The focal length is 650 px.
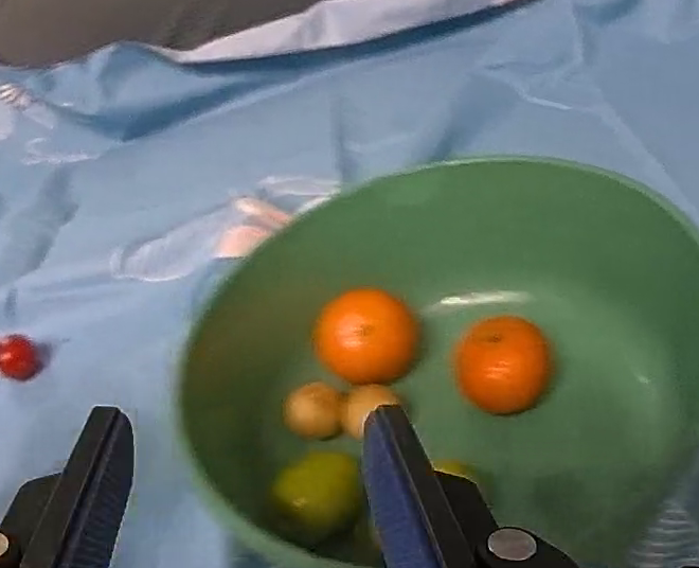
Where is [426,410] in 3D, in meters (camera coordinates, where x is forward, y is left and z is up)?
(0.285, -0.035, -0.056)

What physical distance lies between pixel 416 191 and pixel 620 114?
0.739 ft

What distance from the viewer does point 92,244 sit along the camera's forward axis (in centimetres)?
46.9

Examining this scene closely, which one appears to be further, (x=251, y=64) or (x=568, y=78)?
(x=251, y=64)

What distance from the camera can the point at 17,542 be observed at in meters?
0.07

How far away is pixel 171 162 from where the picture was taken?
0.56m

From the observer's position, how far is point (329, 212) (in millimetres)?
301

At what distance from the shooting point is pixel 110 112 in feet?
2.00

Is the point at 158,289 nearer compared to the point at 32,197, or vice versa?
the point at 158,289

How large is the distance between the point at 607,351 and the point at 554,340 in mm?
26

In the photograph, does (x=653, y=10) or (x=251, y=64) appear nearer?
(x=653, y=10)

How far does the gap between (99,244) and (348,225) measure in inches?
9.72

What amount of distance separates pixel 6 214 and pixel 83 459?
0.56 metres

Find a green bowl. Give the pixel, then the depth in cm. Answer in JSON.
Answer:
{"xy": [660, 269], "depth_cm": 24.0}

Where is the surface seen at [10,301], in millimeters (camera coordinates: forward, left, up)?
(410, 235, -14)

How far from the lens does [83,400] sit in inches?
13.85

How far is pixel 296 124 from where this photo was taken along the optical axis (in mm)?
541

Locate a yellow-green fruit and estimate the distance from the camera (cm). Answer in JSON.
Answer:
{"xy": [312, 486], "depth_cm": 24.0}

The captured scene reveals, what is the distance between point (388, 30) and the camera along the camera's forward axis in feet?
1.95
